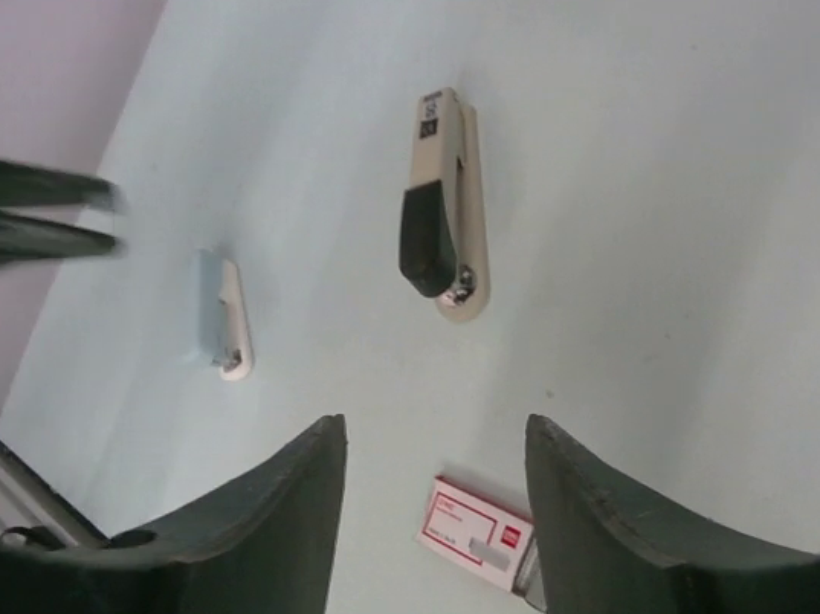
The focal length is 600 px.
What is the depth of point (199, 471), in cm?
46.0
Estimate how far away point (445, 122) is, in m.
0.363
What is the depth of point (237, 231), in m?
0.496
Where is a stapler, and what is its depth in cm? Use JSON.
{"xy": [443, 263], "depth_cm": 32.8}
